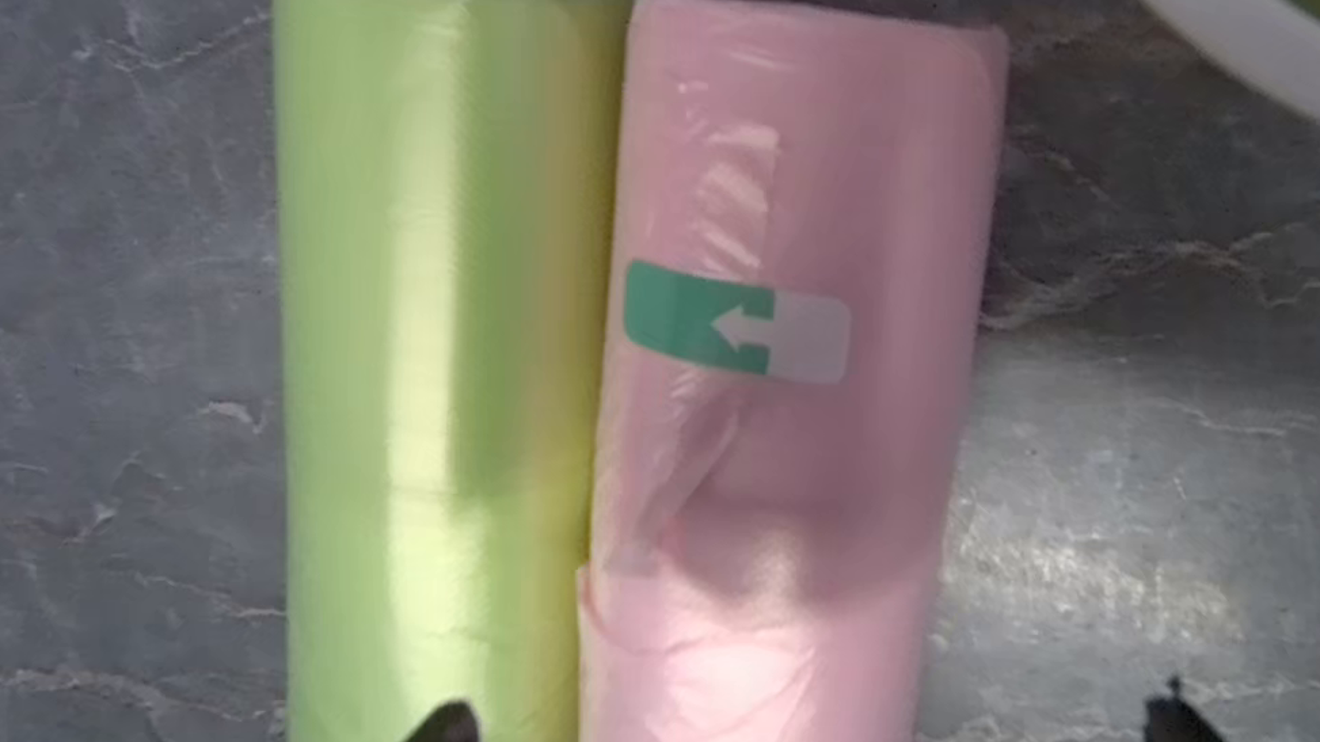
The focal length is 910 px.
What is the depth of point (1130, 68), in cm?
13.4
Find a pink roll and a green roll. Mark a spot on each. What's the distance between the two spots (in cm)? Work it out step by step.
Pink roll: at (809, 126), depth ≈ 10.6 cm
Green roll: at (447, 65), depth ≈ 11.0 cm
Offset in the image plane ≈ 4.4 cm
Depth offset = 11.0 - 10.6 = 0.4 cm
Total distance = √(offset in the image plane² + depth offset²) = √(4.4² + 0.4²) = 4.4 cm
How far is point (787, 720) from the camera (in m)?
0.118
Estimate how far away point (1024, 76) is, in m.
0.138
